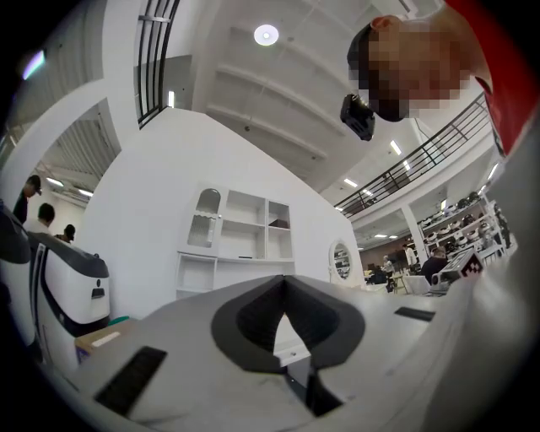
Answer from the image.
Query: How far does point (272, 119) lie from the point of view of this shot? Answer in m. Digits only.
Result: 3.31
Query: Point (300, 260) — depth? Answer in m. Digits only.
Result: 1.39
Query: From this vantage point, how far off is point (318, 147)? Answer in m. Digits only.
Result: 4.29
